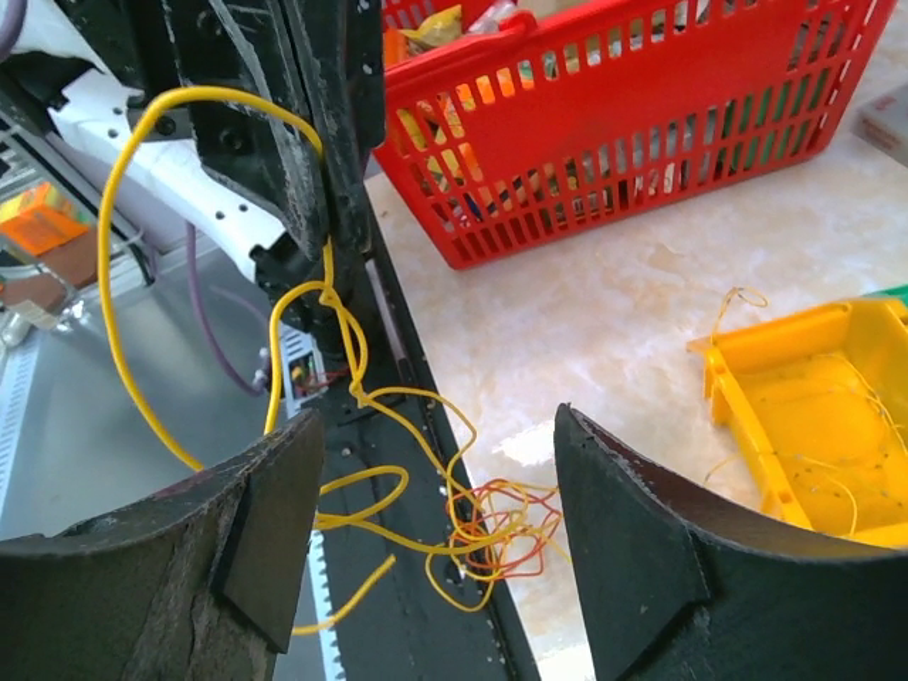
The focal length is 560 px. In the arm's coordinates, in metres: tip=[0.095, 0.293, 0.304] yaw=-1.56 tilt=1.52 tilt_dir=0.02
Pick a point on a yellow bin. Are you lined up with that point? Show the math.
Yellow bin: at (809, 386)
Where the gripper would land if lowered straight down: (566, 625)
Error right in the picture ~ 0.202 m
Error up in the picture ~ 0.148 m
Picture right, in the arm's axes = (cos(yaw), sin(yaw)) = (cos(-1.56), sin(-1.56)) = (0.011, -1.000)
Picture up, in the arm's axes = (-sin(yaw), cos(yaw)) = (1.000, 0.011)
Move = error right * picture right + error up * picture up = 0.202 * (0.011, -1.000) + 0.148 * (1.000, 0.011) = (0.150, -0.200) m
Target = tip + move = (0.095, 0.293) + (0.150, -0.200) = (0.245, 0.093) m
Distance to move = sqrt(0.150**2 + (-0.200)**2) = 0.250 m
Lined up (within 0.02 m)? 0.250 >= 0.02, so no
